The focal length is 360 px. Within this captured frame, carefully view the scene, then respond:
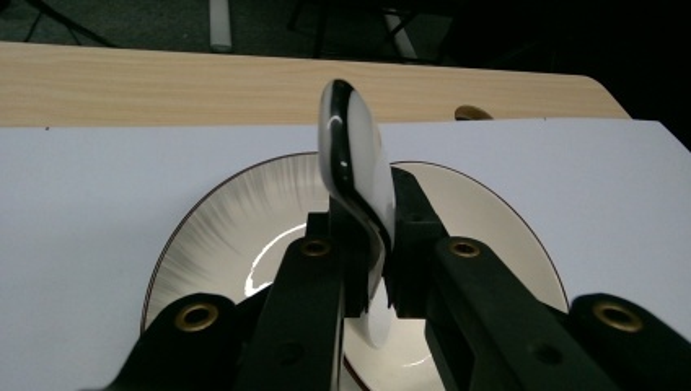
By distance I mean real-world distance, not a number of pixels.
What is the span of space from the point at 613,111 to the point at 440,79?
24.9cm

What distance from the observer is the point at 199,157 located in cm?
22.9

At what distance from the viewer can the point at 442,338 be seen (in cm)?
7.6

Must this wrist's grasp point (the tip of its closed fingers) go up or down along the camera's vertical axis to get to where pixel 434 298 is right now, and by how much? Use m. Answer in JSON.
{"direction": "down", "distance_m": 0.021}

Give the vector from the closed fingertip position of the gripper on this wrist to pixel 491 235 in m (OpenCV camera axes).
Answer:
(0.064, 0.018, 0.067)

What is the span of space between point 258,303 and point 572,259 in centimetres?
27.0

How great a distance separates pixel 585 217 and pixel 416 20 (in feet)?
5.383

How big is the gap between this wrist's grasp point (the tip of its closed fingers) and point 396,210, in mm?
23

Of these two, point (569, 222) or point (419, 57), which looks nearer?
point (569, 222)

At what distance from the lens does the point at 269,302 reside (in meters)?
0.060

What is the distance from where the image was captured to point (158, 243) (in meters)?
0.193

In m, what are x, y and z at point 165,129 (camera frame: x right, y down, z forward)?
(-0.119, -0.044, 0.233)

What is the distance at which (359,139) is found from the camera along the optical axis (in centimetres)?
7.4

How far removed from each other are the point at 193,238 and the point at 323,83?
0.206 metres

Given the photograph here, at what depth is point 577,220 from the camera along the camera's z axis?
0.286 metres

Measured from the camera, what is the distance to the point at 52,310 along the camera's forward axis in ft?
0.539

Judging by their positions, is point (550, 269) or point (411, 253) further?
point (550, 269)

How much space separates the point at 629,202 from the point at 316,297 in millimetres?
367

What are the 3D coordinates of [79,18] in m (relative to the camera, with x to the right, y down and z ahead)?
(-0.907, -0.603, 1.193)

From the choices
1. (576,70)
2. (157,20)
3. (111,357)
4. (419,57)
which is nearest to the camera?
(111,357)

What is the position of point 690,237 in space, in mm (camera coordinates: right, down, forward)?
(310, 37, 317)

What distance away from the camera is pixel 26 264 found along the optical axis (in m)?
0.171

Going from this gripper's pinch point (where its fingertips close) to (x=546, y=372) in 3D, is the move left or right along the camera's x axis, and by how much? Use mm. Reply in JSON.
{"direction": "right", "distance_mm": 17}

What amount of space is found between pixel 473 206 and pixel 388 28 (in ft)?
5.209

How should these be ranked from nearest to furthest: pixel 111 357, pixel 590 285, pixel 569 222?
pixel 111 357 → pixel 590 285 → pixel 569 222

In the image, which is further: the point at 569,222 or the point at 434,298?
the point at 569,222

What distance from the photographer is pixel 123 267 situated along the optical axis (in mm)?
182
